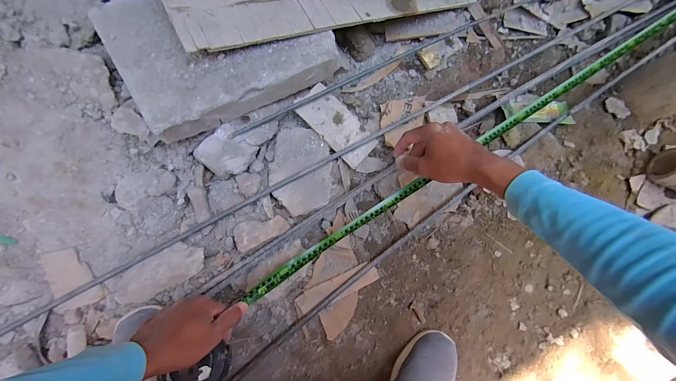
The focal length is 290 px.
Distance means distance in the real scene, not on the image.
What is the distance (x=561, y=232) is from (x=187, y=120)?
1.568 feet

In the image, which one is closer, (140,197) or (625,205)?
(140,197)

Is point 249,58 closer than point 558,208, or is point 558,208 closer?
point 558,208

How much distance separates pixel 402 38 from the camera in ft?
1.97

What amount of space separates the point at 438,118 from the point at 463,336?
0.42m

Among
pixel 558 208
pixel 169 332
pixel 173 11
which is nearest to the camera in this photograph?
pixel 558 208

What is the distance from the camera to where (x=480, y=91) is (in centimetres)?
62.4

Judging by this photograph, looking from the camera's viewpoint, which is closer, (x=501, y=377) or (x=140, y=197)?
(x=140, y=197)

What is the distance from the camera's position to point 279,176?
0.51 metres

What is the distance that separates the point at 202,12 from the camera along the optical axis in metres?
0.40

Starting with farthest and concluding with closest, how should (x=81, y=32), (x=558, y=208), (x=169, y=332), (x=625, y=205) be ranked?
(x=625, y=205), (x=81, y=32), (x=169, y=332), (x=558, y=208)

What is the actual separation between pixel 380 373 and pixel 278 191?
1.203ft

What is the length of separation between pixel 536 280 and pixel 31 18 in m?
0.94

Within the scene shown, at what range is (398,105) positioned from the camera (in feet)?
1.88

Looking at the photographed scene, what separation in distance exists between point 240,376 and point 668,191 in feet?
3.13

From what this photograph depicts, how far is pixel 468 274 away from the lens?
558 mm

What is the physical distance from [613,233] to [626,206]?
53.1cm

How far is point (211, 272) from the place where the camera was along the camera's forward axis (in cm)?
49.9

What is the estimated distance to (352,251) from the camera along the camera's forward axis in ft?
1.75

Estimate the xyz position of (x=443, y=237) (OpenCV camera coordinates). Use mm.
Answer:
(204, 90, 557)

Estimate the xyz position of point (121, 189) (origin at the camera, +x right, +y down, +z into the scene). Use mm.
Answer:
(-345, -1, 460)

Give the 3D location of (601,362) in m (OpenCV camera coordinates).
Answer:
(0.507, 0.330, 0.557)

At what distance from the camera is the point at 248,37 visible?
41.5 cm
